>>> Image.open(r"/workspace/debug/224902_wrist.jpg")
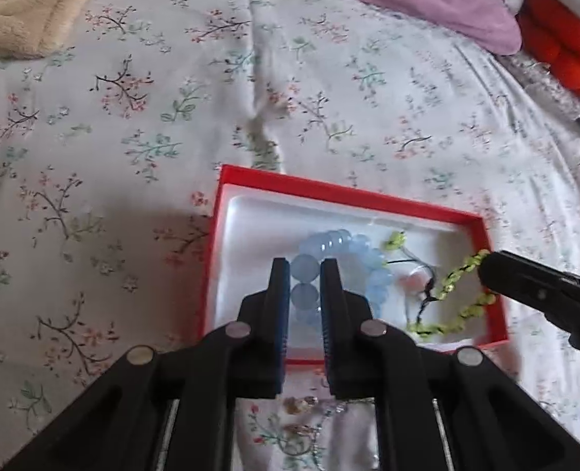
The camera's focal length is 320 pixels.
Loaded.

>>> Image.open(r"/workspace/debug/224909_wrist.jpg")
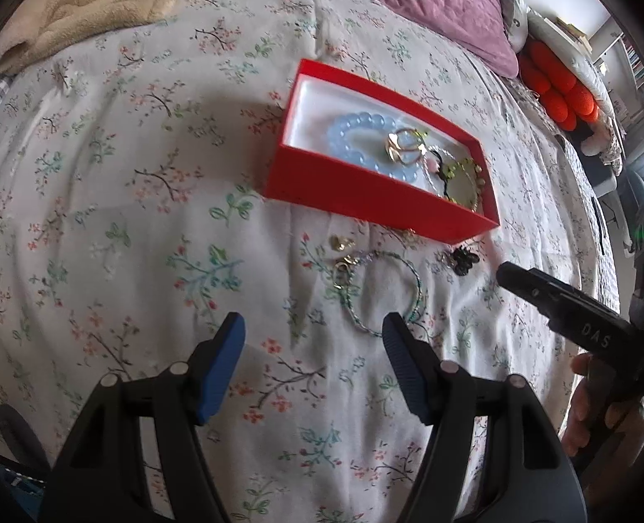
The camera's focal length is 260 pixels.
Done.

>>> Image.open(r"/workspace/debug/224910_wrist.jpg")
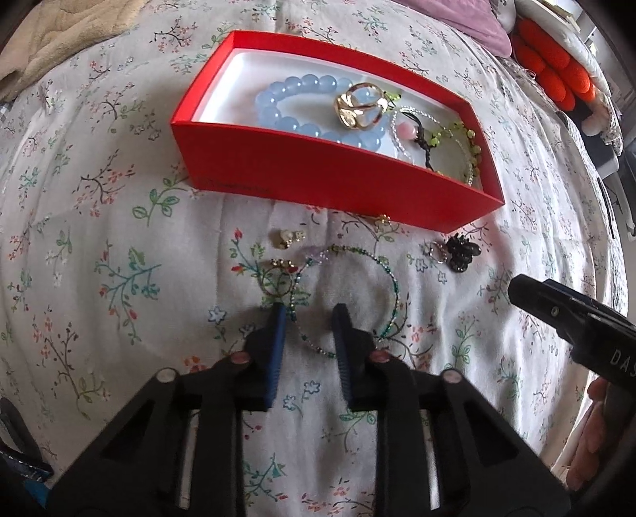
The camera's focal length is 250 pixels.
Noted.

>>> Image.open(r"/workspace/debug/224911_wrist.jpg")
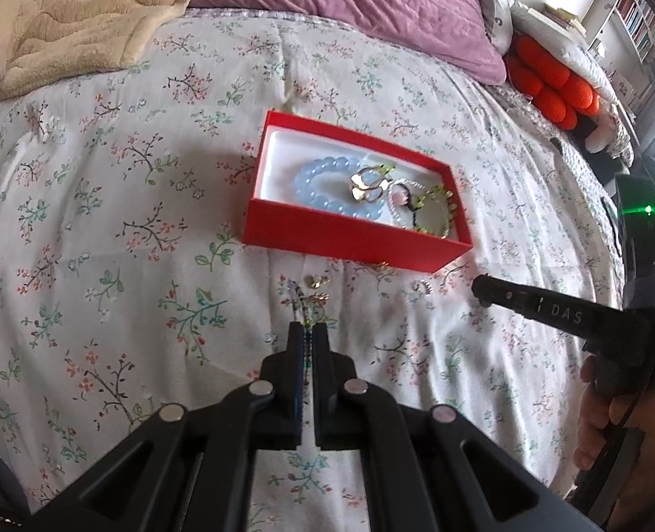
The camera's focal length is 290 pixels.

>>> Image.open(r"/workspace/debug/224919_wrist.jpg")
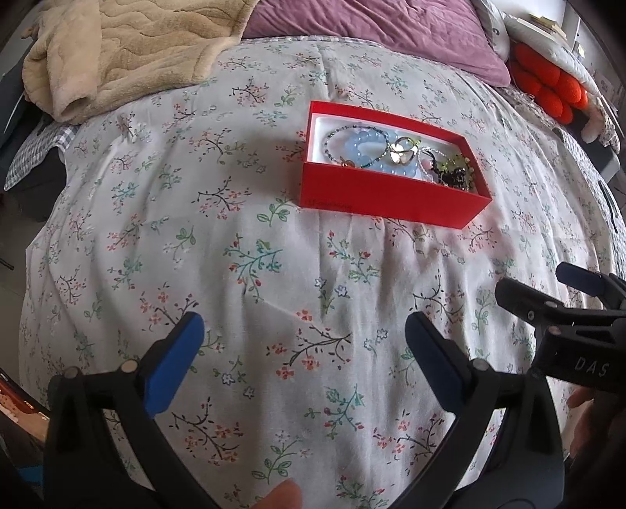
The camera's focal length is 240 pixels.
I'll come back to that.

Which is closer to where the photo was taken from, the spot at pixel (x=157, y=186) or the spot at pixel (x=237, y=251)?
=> the spot at pixel (x=237, y=251)
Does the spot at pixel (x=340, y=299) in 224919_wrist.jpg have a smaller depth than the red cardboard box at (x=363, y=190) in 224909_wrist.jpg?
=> nope
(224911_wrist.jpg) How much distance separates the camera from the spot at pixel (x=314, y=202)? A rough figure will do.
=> approximately 20 cm
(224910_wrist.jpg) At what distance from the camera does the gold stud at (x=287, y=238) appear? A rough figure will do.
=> approximately 13 cm
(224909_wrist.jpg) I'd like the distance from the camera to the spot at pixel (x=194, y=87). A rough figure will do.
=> approximately 17 cm
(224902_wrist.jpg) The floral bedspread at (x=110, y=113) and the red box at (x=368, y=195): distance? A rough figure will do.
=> approximately 21 cm
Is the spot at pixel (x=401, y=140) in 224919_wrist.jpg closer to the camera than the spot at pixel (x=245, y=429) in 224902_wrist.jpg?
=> nope
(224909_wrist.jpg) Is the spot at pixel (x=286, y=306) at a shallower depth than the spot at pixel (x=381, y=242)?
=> yep
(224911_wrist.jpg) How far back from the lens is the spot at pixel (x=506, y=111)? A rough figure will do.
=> approximately 54 cm
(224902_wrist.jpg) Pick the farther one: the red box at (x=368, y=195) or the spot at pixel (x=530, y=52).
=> the spot at pixel (x=530, y=52)
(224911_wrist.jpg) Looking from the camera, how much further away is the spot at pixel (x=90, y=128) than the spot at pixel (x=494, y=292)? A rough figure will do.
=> approximately 3 cm
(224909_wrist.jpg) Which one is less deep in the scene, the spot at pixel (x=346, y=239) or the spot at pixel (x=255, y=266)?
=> the spot at pixel (x=255, y=266)
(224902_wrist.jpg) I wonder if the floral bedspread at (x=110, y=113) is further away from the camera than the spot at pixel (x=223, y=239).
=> yep
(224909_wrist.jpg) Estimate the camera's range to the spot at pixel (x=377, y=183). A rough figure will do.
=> approximately 15 cm
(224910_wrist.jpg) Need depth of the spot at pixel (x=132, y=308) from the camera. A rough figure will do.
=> approximately 10 cm
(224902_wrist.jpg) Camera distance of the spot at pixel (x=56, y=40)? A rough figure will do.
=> approximately 19 cm
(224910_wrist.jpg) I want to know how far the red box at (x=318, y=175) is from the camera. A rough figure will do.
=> approximately 11 cm
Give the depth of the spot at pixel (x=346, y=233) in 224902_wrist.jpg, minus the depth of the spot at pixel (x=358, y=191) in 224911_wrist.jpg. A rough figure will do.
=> -4 cm
